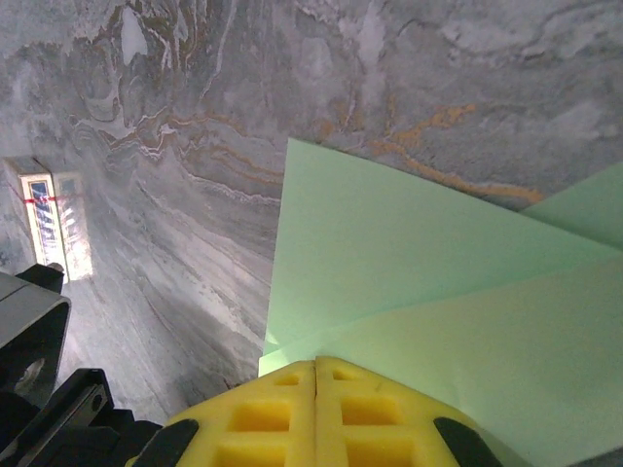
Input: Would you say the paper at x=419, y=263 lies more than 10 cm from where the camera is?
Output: no
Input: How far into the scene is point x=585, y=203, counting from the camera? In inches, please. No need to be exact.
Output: 2 in
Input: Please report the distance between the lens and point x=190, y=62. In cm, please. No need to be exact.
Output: 11 cm
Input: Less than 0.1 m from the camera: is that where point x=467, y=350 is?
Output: yes
